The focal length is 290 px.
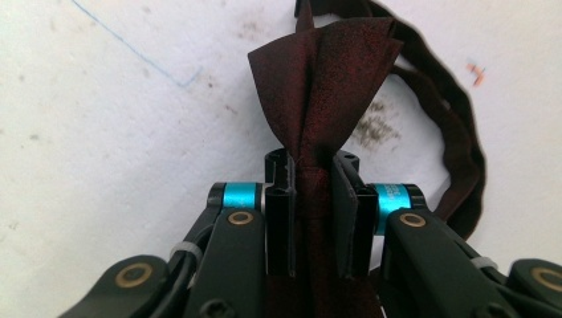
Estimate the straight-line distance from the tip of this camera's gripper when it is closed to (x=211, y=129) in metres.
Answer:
0.05

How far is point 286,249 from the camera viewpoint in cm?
8.2

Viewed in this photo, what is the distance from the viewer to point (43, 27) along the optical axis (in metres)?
0.14

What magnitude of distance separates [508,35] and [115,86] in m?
0.19

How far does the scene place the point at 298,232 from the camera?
0.298ft

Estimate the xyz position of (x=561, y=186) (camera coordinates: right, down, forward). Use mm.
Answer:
(121, 12, 124)

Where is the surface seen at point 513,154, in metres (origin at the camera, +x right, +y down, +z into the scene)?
(0.103, -0.002, 0.126)

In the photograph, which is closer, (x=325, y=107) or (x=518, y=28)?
(x=325, y=107)

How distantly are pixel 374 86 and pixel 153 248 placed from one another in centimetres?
10.9

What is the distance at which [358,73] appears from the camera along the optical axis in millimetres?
87

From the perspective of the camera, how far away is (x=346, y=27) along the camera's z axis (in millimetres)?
86

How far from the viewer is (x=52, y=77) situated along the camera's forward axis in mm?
137

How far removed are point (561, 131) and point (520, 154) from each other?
2.2 centimetres

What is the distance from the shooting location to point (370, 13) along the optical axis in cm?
12.5

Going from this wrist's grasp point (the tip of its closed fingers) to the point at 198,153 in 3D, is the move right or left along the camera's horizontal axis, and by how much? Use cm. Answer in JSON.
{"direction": "left", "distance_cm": 4.7}

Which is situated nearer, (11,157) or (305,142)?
(305,142)

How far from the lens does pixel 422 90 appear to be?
13.0 cm

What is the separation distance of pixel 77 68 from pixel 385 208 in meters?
0.15

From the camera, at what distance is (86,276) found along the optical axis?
0.397 feet

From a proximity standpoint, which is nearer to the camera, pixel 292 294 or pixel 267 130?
pixel 292 294

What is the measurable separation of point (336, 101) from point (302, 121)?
12 millimetres

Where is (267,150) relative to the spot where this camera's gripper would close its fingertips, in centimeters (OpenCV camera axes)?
(-1.6, -1.1, 1.5)

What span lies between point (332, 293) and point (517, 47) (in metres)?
0.14

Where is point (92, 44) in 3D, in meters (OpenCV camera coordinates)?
(-0.093, -0.056, 0.140)

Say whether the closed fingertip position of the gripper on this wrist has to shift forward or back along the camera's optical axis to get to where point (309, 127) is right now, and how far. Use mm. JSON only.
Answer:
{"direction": "back", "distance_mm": 22}
